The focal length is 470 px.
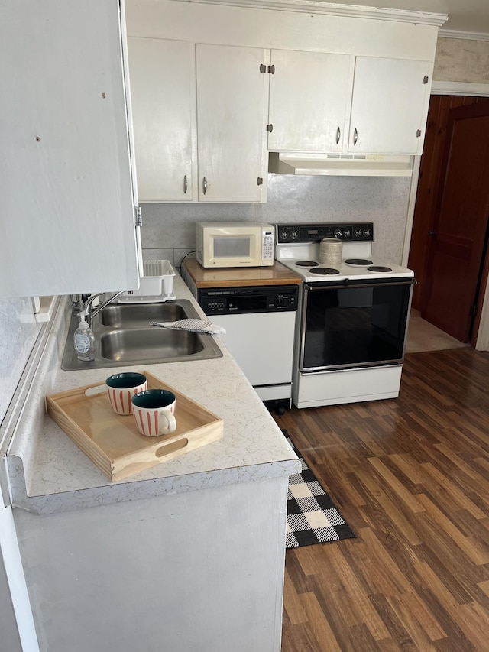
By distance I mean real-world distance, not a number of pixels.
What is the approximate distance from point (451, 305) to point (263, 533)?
12.7ft

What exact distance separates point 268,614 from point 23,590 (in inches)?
24.8

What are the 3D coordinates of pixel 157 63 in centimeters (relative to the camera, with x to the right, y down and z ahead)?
(-48, -145, 262)

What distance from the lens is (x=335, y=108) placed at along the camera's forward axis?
115 inches

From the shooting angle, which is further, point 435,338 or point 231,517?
point 435,338

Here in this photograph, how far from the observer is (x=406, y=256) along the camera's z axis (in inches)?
148

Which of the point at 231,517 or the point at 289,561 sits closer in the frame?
the point at 231,517

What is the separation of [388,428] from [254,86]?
2.21 metres

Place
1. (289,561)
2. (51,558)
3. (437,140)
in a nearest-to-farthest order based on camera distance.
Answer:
1. (51,558)
2. (289,561)
3. (437,140)

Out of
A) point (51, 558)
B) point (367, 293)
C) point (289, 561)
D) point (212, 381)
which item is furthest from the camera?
point (367, 293)

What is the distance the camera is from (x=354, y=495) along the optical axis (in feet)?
7.60

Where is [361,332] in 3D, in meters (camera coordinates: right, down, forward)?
(0.75, 0.04, 3.05)

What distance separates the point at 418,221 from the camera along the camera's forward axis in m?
4.77

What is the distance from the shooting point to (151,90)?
266cm

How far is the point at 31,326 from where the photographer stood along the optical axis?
1334 millimetres

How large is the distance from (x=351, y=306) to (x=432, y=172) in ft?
7.93

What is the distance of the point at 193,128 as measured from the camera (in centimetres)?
278

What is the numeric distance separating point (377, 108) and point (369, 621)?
9.08ft

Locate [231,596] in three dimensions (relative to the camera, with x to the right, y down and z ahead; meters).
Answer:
(-0.03, 0.69, 1.22)

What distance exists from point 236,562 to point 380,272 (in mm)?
2212

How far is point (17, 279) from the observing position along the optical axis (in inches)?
32.0

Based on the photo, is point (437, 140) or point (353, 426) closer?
point (353, 426)

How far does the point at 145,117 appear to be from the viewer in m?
2.69
